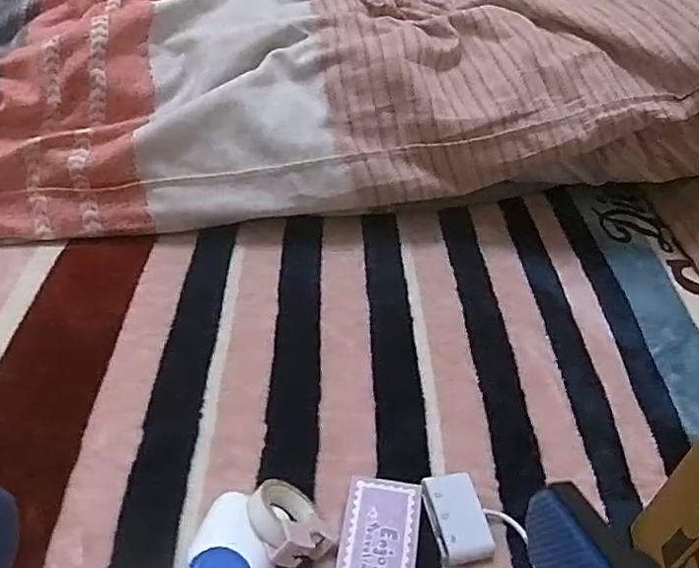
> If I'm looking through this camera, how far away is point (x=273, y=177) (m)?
0.470
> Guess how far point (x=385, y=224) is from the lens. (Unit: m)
0.539
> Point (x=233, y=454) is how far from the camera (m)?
0.325
